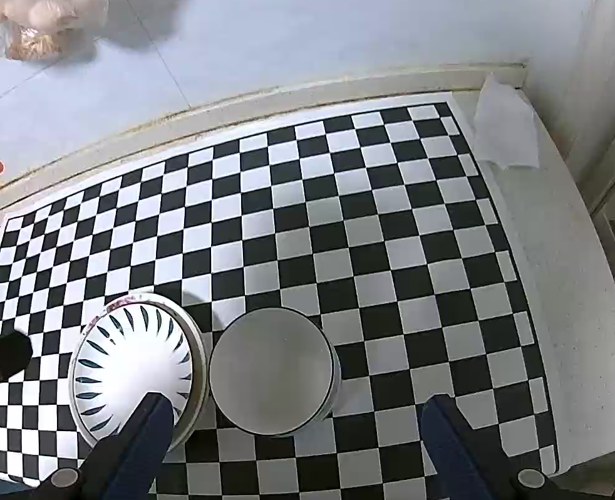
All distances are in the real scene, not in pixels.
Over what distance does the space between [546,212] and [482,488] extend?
1.400ft

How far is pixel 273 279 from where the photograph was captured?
1.404 ft

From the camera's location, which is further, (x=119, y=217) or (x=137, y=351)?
(x=119, y=217)

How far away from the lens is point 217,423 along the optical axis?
14.37 inches

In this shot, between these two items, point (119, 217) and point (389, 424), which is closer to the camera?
point (389, 424)

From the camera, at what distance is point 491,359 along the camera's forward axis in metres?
0.344

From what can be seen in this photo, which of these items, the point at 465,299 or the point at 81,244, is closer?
the point at 465,299

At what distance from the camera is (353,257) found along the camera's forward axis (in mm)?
422

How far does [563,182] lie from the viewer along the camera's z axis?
41.4 cm

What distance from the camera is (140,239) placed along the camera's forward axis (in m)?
0.491

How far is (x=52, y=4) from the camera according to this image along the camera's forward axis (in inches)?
10.78

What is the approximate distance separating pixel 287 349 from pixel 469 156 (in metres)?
0.339

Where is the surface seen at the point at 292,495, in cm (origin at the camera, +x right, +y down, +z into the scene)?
(-1.3, 23.8, 31.9)

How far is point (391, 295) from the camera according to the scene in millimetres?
395

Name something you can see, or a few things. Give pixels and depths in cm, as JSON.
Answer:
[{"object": "folded white paper", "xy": [508, 134], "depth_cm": 43.5}, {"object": "plate", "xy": [132, 364], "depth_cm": 39.5}, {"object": "black-and-white chequered mat", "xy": [361, 220], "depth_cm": 44.1}, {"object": "plain bowl", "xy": [271, 378], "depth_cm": 29.2}]

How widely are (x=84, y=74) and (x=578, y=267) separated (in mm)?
688

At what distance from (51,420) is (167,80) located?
49.9cm

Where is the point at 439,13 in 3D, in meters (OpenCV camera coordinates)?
(0.177, -0.322, 0.425)
